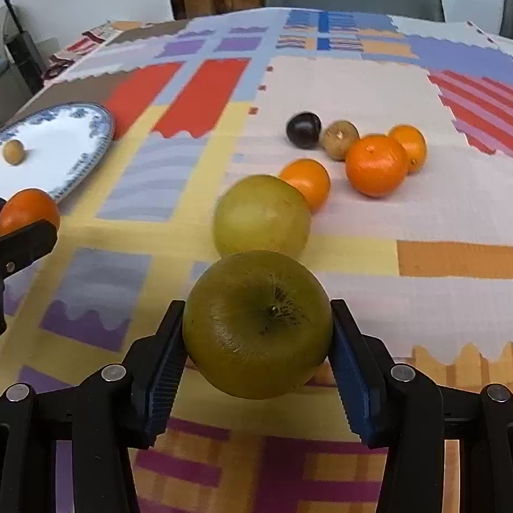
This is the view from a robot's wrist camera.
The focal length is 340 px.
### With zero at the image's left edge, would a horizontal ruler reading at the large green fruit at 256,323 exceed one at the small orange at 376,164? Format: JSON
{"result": "no"}

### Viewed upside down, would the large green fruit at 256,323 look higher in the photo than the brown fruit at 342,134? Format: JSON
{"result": "yes"}

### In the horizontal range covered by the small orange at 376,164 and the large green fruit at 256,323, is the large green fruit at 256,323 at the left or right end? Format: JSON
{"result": "left"}

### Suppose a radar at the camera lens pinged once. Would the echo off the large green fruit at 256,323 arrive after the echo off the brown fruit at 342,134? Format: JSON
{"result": "no"}

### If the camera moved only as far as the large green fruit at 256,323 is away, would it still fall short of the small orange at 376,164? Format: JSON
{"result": "yes"}

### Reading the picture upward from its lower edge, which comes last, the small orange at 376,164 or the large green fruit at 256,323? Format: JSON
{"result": "the small orange"}

